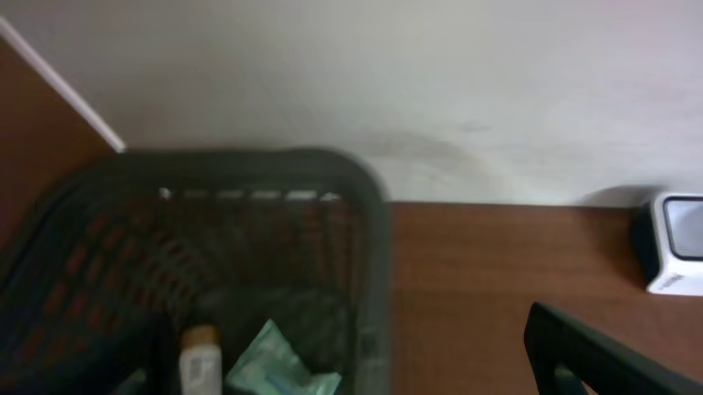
Which has more distance from the camera: pixel (44,96) or pixel (387,46)?
pixel (44,96)
From this vantage point, how far off is pixel (584,67)? Round it.
0.38 meters
What's the length of the vector from pixel (44,96) to pixel (387,46)? Round it.
0.45 meters
Along the viewing direction, how far away is pixel (151,120)? Round it.
0.51 meters
